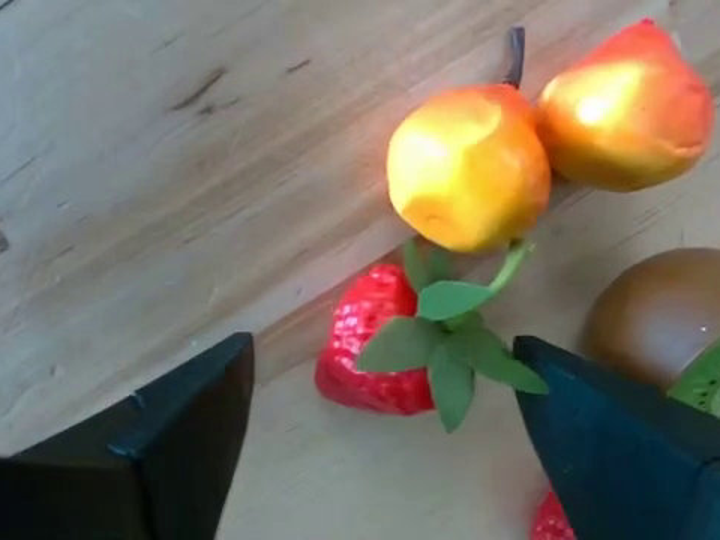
### Looking at this frame, how far are the fingertips from the red strawberry at pixel (371,360), in m? Digits only.
0.016

